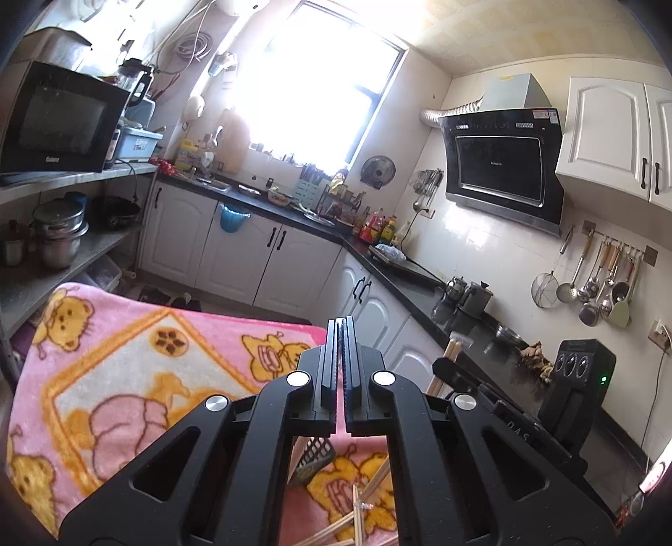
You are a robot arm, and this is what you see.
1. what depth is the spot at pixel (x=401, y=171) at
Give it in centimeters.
about 213.6 cm
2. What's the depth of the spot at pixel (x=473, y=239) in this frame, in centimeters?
about 140.5 cm
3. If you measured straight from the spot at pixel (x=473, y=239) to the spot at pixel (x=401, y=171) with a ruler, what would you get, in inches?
about 40.5 in
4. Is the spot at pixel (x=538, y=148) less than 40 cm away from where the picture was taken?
no
